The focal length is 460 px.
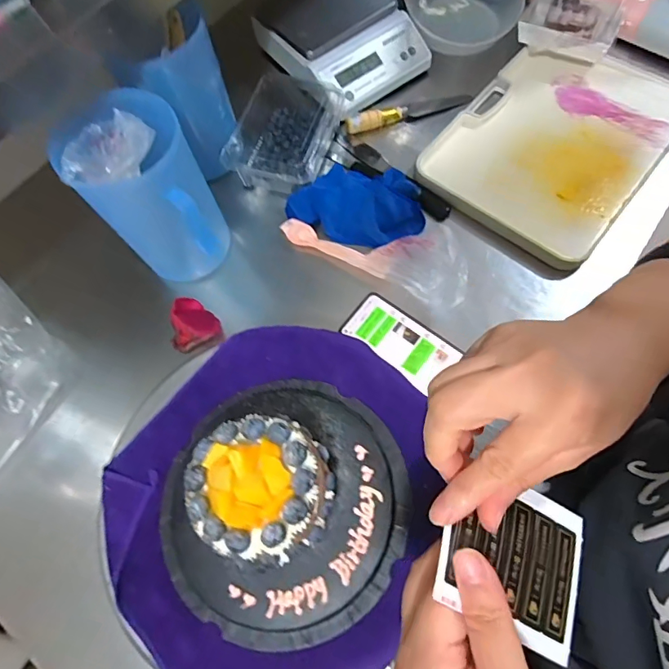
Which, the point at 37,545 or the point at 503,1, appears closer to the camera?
the point at 37,545

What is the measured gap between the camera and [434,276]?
22.67 inches

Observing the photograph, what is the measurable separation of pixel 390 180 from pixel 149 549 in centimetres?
49.3

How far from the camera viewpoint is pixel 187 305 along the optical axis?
1.942ft

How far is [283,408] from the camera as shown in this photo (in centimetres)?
40.3

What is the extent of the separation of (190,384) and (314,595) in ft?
0.692

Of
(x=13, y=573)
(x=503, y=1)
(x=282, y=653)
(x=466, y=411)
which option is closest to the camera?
(x=466, y=411)

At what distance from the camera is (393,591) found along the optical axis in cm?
35.6

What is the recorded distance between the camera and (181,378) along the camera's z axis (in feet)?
1.464

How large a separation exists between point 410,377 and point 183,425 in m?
0.256

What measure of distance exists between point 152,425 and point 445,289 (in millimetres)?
365

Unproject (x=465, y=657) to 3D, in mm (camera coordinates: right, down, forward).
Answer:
(54, 133, 192)

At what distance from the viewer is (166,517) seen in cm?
39.1

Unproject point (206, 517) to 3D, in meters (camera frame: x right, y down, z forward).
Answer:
(-0.082, 0.117, 0.304)

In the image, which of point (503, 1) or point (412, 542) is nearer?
point (412, 542)

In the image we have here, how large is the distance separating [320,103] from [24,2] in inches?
15.70

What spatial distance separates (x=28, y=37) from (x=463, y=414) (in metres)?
0.529

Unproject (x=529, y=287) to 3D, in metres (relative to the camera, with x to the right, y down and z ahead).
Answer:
(0.254, -0.062, 0.589)

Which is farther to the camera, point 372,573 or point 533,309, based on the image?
point 533,309

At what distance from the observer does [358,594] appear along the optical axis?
1.168ft

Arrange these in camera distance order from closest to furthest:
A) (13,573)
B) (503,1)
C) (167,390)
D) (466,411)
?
(466,411)
(167,390)
(13,573)
(503,1)

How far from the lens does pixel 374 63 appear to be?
0.714m

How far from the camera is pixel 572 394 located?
19.1 centimetres
